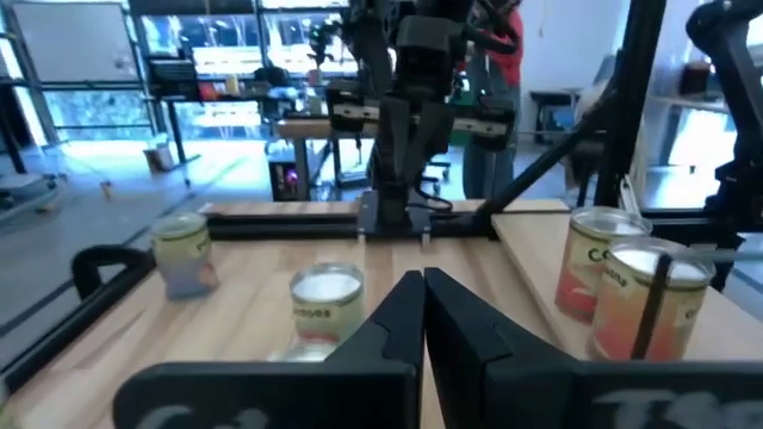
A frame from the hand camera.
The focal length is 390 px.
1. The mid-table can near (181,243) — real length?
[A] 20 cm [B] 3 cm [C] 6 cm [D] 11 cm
D
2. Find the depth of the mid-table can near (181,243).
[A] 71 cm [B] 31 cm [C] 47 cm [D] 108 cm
C
